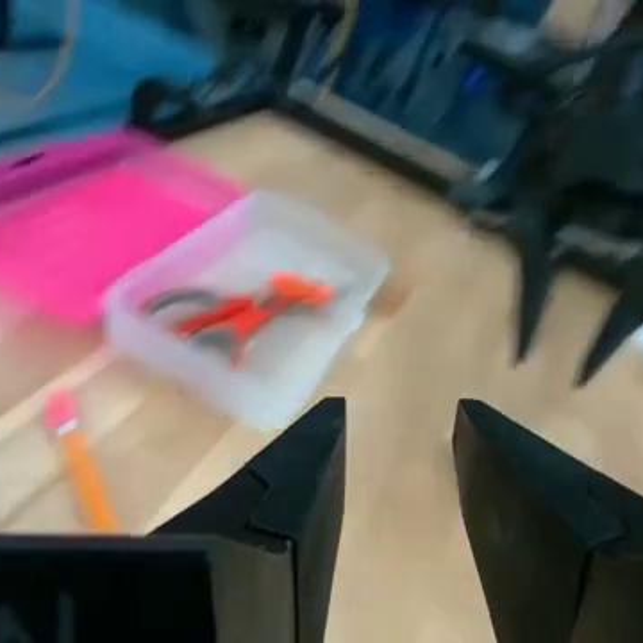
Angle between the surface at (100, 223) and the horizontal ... 0°
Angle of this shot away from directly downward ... 54°
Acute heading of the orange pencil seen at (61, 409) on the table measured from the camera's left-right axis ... 58°
